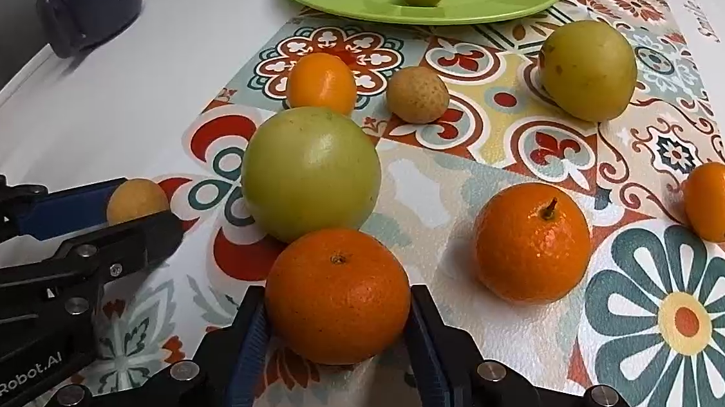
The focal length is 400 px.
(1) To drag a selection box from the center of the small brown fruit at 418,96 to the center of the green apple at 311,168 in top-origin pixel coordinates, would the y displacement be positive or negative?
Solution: positive
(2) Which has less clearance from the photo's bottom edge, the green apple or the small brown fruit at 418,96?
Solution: the green apple
